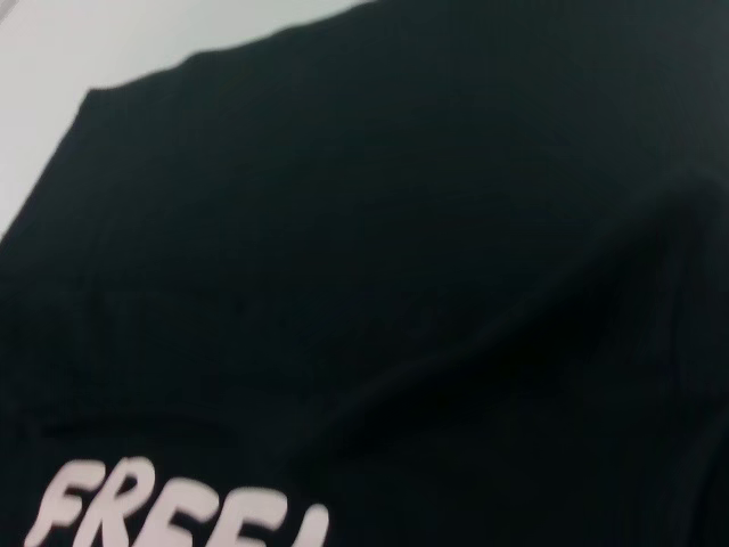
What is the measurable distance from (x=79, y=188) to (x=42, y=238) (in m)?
0.052

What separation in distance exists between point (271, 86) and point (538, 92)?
0.222 meters

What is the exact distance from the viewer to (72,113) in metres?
0.661

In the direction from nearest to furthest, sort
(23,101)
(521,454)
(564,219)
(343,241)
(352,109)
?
(521,454)
(564,219)
(343,241)
(352,109)
(23,101)

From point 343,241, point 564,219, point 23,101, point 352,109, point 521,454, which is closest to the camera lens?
point 521,454

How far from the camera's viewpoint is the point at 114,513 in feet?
1.098

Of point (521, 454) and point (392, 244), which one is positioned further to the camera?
point (392, 244)

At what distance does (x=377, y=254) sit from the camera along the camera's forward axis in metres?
0.368

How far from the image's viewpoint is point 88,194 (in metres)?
0.546

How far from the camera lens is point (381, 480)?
11.23 inches

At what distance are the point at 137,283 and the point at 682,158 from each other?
32.5 cm

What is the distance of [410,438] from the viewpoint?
0.957 ft

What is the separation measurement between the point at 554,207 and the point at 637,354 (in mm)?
91

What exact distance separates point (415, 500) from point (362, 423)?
0.045 meters

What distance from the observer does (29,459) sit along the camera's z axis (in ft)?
1.264

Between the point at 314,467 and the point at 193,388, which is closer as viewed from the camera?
the point at 314,467

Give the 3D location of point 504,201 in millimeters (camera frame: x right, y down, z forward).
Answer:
(68, -38, 354)

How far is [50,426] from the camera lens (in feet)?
1.293

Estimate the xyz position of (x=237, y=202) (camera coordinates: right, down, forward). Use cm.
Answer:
(-8.8, -4.8, 45.4)

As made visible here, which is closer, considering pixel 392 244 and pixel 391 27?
pixel 392 244

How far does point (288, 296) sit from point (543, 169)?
15.1 centimetres

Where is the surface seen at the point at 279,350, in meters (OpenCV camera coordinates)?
(-0.047, 0.039, 0.355)

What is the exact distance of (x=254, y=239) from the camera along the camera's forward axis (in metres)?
0.422
